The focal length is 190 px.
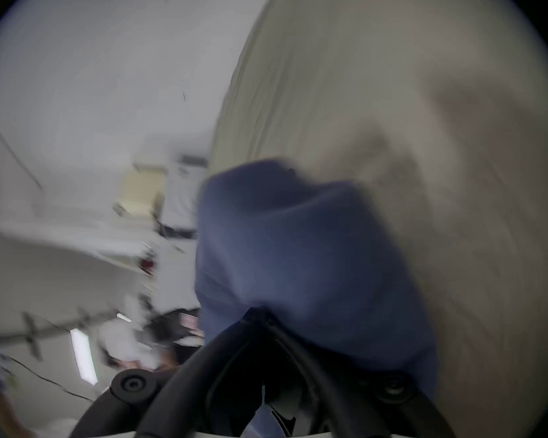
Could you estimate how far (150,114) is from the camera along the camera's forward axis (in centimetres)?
106.1

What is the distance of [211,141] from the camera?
4.744ft

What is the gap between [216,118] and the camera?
1.22m

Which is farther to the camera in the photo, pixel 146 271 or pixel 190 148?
pixel 190 148

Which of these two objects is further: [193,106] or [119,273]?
[119,273]

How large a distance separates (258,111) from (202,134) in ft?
4.48

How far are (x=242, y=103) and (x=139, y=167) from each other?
185.1 centimetres

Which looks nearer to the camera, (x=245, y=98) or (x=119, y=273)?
(x=245, y=98)

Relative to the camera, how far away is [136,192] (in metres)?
1.42

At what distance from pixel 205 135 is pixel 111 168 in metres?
1.20

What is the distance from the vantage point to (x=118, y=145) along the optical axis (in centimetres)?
123.6

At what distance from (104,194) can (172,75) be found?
1.96m

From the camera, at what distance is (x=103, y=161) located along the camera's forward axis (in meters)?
1.35

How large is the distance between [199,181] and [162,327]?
1395 mm

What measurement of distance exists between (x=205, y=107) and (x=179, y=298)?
133.2 centimetres

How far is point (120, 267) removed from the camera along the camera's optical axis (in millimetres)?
2972

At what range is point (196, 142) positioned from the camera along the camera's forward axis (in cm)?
143.7

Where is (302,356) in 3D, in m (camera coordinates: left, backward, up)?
(-0.012, -0.060, -0.053)

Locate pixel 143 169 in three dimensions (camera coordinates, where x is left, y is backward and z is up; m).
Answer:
(1.260, -1.512, 0.497)

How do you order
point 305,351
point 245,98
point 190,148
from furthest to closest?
point 190,148 > point 245,98 > point 305,351

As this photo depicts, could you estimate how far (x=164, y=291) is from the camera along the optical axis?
108.3cm

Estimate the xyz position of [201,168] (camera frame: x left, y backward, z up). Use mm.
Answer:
(611, -1492, 436)

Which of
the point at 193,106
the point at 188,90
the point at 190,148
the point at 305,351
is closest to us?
the point at 305,351
